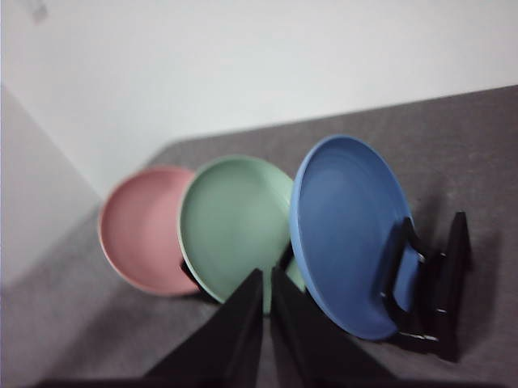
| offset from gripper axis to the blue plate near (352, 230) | Right 3.6 inches, down 4.1 inches. |
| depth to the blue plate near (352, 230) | 15.1 inches. |
